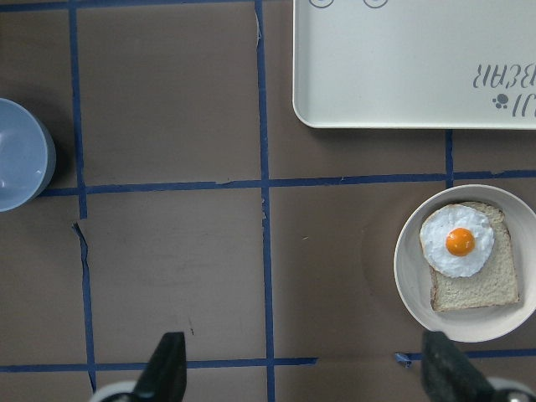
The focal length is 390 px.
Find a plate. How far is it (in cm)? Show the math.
Position in the image: (481, 324)
Endpoints: (464, 185), (464, 341)
Size in the image = 341 − 185 = 156 px
True size ≈ 20.0 cm
Depth = focal length × true size ÷ size in the image = 390 × 20.0 ÷ 156 = 50.0 cm
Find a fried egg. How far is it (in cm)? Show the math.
Position in the image: (456, 234)
Endpoints: (423, 223), (488, 256)
Size in the image = √((488 − 423)² + (256 − 223)²) = 73 px
True size ≈ 9.0 cm
Depth = focal length × true size ÷ size in the image = 390 × 9.0 ÷ 73 = 48.1 cm
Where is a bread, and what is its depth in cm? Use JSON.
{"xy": [492, 286], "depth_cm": 49.4}
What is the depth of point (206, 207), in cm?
51.0
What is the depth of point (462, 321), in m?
0.506
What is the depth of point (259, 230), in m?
0.511
